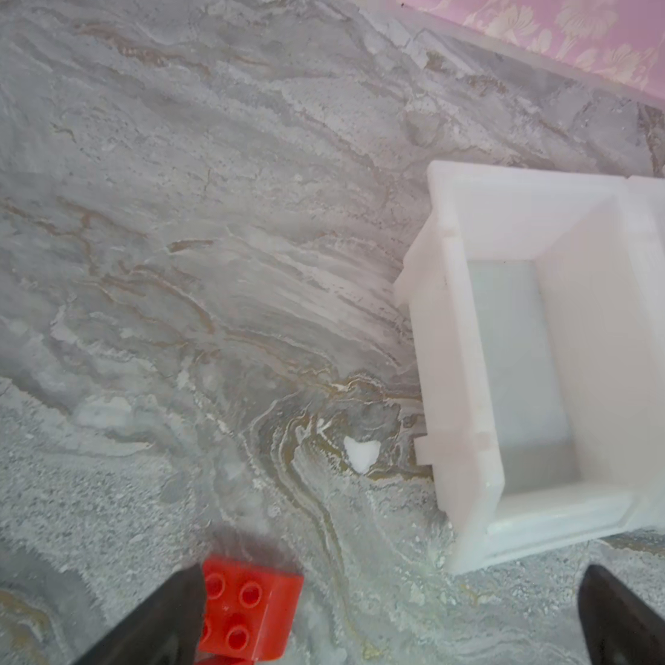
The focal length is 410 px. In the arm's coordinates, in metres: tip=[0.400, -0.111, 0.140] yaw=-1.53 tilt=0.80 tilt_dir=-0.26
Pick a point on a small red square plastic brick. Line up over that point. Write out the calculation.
Small red square plastic brick: at (253, 595)
Spot straight below the gripper: (315, 532)
Offset right in the image ≈ -0.029 m
Offset up in the image ≈ -0.022 m
Image right, in the arm's axes = (cos(yaw), sin(yaw)) = (cos(-1.53), sin(-1.53)) = (0.041, -0.999)
Image up, in the arm's axes = (-sin(yaw), cos(yaw)) = (0.999, 0.041)
Move = offset right * image right + offset up * image up = -0.029 * (0.041, -0.999) + (-0.022) * (0.999, 0.041) = (-0.023, 0.028) m
New position = tip + move = (0.400, -0.111) + (-0.023, 0.028) = (0.377, -0.083) m
Length of the move = sqrt((-0.023)^2 + 0.028^2) = 0.036 m
Already lined up (within 0.02 m)? 0.036 >= 0.02, so no
